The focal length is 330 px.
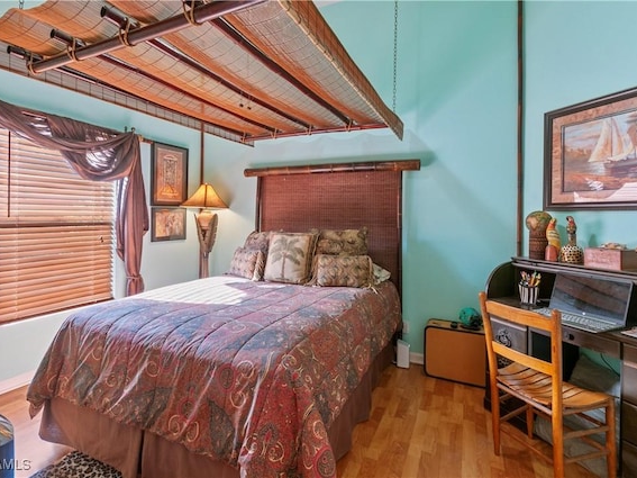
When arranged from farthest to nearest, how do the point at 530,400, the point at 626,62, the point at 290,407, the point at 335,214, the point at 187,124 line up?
1. the point at 335,214
2. the point at 187,124
3. the point at 626,62
4. the point at 530,400
5. the point at 290,407

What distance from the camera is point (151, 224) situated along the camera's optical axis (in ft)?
12.2

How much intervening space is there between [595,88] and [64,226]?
4352 millimetres

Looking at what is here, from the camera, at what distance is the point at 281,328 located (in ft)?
5.57

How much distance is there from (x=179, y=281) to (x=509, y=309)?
3692 millimetres

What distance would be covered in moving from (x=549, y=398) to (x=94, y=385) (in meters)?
2.33

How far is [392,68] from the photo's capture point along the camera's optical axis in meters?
3.40

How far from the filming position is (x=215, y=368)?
1.44m

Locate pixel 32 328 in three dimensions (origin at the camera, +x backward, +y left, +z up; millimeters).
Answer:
(-2698, 2388, -748)

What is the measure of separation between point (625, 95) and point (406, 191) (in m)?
1.65

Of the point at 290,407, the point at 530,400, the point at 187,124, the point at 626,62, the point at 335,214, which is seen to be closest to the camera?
the point at 290,407

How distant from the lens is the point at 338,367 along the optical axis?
1771mm

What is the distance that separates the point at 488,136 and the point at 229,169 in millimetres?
2944

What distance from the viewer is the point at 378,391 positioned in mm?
2692

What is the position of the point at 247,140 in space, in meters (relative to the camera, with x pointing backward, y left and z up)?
(-3.45, 0.75, 1.04)

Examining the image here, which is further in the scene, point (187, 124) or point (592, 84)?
point (187, 124)

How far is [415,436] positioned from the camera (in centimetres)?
211

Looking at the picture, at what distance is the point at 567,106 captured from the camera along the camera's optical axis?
7.99 ft

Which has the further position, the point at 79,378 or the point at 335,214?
the point at 335,214

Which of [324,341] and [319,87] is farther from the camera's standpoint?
[319,87]

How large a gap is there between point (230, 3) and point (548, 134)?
248cm

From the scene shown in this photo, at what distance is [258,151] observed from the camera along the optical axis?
13.3ft

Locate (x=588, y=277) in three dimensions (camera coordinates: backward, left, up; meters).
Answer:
(-2.04, -1.64, -0.23)
